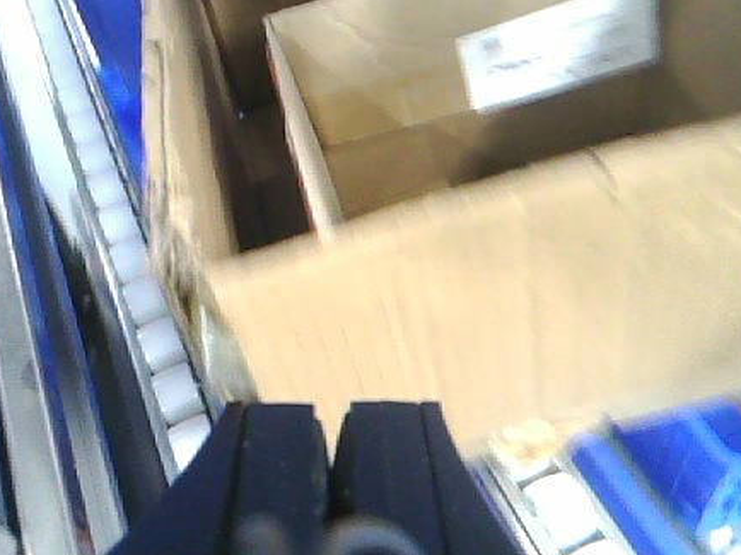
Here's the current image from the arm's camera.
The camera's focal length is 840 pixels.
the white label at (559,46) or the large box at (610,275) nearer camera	the large box
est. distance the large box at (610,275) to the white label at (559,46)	19.2cm
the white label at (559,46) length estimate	9.8cm
